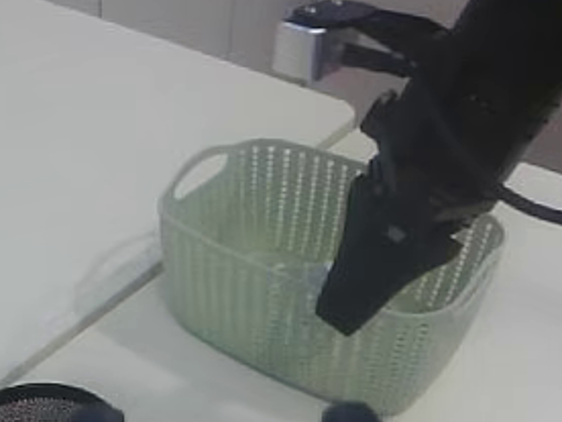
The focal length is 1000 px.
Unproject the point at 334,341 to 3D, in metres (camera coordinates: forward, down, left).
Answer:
(0.613, 0.079, -0.032)

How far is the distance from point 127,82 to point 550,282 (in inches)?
18.72

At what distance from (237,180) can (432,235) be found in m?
0.288

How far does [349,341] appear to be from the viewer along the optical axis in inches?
23.92

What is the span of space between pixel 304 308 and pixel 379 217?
146 mm

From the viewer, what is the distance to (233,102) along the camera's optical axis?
101.5 centimetres

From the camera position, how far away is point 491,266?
2.169 ft

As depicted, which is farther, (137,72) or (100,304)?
(137,72)

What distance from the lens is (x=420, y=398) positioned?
2.179ft

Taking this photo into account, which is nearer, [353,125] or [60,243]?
[60,243]

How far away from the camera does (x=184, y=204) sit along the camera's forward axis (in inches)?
27.14

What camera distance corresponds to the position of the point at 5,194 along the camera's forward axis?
82.3 centimetres

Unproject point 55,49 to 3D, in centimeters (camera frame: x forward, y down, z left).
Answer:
(108.5, -17.7, 24.7)

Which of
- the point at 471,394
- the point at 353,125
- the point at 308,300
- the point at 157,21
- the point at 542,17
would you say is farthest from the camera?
the point at 157,21

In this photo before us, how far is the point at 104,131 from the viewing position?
0.933m

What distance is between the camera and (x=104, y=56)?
1.081 metres

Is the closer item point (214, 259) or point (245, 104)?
point (214, 259)

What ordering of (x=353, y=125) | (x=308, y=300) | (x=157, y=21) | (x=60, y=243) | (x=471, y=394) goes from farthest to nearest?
(x=157, y=21)
(x=353, y=125)
(x=60, y=243)
(x=471, y=394)
(x=308, y=300)

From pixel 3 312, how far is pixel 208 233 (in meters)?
0.157

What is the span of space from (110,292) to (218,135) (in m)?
0.272

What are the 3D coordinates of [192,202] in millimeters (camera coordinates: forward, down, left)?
(702, -6, 62)

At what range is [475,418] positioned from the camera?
2.142 feet

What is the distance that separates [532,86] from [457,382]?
0.303m
